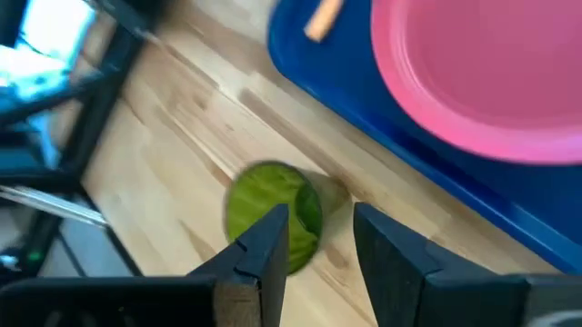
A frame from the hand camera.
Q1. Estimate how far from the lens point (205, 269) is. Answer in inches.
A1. Approximately 2.4 in

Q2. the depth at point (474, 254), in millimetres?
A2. Approximately 259 mm

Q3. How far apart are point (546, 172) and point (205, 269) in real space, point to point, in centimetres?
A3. Approximately 28.3 cm

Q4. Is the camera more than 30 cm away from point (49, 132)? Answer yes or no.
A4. Yes

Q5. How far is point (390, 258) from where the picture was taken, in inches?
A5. Approximately 2.9 in

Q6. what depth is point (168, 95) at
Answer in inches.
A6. Approximately 17.8 in

